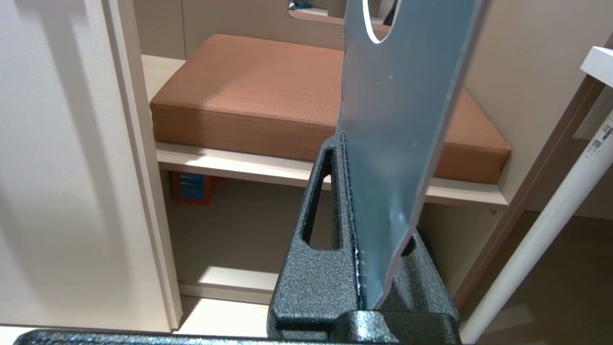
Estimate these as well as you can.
Say which is nearer to the lens: the point at (7, 306) or the point at (540, 151).
Answer: From the camera's viewpoint, the closer of the point at (7, 306) and the point at (540, 151) is the point at (540, 151).
Say which is nearer to the lens: the point at (235, 122) or the point at (61, 61).
Answer: From the camera's viewpoint, the closer of the point at (235, 122) and the point at (61, 61) is the point at (61, 61).
Say which is nearer to the lens: the point at (594, 322) or the point at (132, 182).
Answer: From the camera's viewpoint, the closer of the point at (594, 322) and the point at (132, 182) is the point at (132, 182).
Looking at this photo, what's the depth of the point at (580, 338)?
Answer: The distance between the camera and the point at (580, 338) comes out to 89.9 cm.
